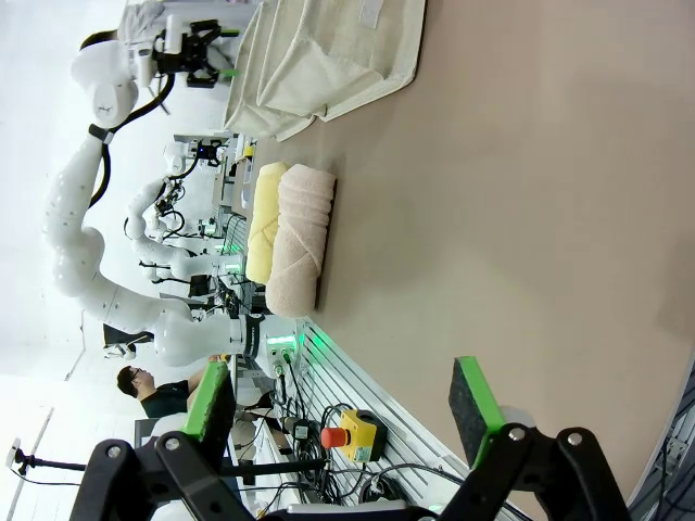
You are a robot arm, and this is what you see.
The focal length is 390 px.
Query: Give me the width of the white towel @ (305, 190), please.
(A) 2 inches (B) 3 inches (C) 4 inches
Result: B
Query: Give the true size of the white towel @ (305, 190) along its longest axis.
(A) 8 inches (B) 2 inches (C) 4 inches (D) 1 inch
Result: A
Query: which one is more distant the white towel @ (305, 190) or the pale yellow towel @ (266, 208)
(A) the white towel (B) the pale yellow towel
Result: B
